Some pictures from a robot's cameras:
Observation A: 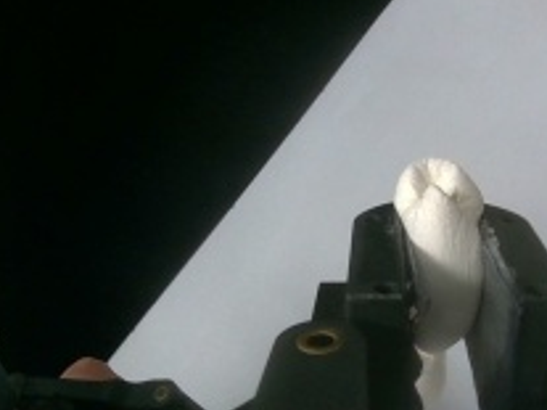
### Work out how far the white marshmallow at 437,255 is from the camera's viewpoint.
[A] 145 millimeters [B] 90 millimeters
B

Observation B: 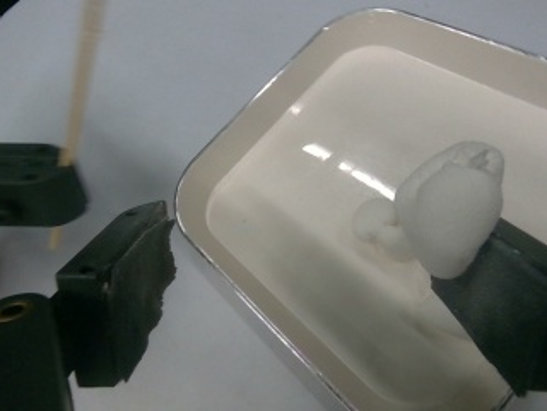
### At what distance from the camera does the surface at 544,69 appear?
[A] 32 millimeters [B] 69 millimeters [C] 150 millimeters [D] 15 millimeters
C

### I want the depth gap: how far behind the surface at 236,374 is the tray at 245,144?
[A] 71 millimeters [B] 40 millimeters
B

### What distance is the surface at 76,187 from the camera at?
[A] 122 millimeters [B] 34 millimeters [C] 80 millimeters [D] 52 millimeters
A

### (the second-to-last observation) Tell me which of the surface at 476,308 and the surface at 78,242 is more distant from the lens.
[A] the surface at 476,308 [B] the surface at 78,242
B

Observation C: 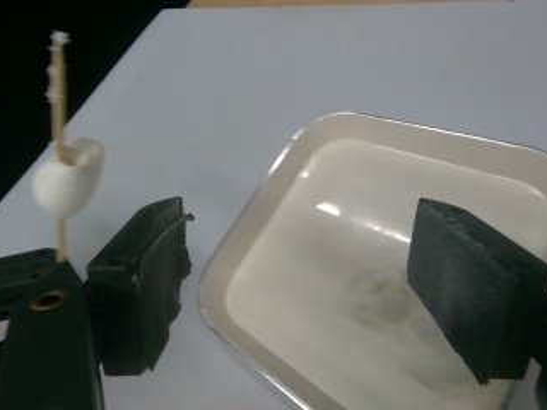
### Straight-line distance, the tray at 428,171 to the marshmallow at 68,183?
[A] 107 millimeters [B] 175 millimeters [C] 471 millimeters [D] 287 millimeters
B

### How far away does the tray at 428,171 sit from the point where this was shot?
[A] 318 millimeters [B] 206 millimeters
B

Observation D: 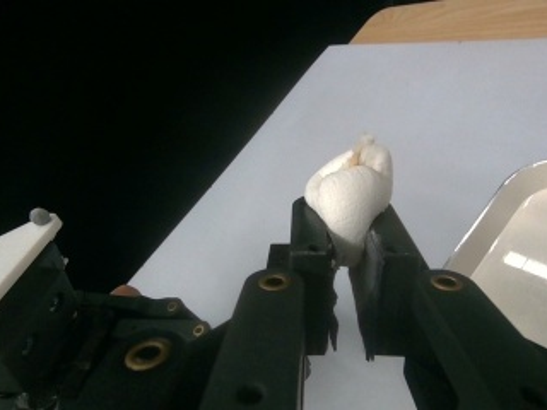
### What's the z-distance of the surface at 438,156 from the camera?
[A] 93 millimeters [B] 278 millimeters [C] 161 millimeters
B

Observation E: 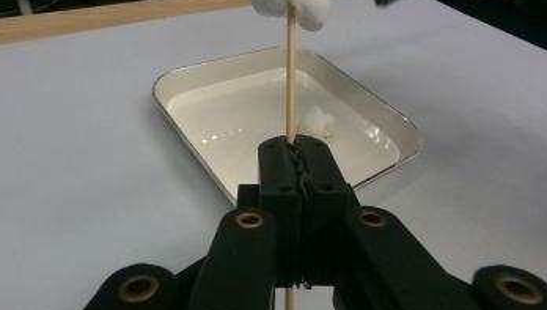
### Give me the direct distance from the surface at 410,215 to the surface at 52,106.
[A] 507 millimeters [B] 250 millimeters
B

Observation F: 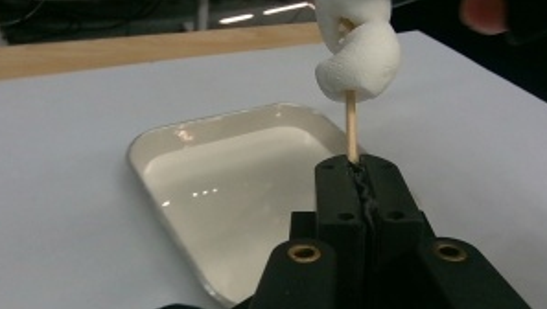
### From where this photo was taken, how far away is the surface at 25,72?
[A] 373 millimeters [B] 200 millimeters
A

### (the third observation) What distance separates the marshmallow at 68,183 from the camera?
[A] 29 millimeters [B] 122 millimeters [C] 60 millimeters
B

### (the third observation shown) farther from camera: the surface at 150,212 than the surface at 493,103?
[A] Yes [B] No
B

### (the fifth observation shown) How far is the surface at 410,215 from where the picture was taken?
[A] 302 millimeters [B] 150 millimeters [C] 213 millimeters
C

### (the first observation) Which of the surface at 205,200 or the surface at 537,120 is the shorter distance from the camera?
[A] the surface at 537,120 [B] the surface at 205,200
A

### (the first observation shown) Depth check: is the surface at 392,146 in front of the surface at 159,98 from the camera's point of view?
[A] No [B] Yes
B

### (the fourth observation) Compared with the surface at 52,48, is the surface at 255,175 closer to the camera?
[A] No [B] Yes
B

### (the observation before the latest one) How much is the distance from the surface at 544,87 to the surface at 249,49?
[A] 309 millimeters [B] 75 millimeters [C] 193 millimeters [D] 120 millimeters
A

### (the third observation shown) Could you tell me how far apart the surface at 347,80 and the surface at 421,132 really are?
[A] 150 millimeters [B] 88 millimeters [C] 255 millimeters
B

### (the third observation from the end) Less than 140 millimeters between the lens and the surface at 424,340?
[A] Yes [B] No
A

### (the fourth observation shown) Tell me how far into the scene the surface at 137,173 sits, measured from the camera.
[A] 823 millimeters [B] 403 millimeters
A

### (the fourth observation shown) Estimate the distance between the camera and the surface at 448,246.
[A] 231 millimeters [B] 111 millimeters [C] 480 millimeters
A

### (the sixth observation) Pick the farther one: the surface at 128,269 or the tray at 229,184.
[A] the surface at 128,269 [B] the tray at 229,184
B

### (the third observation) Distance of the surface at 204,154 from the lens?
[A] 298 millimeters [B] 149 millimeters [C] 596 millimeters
A

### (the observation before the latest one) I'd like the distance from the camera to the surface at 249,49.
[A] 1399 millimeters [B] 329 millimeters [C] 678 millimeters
B

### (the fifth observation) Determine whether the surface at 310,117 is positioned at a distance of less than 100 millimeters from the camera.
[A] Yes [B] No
B

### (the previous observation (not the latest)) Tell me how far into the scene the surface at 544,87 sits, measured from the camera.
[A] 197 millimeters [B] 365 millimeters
B

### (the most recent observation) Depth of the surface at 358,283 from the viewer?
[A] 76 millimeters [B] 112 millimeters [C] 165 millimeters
A

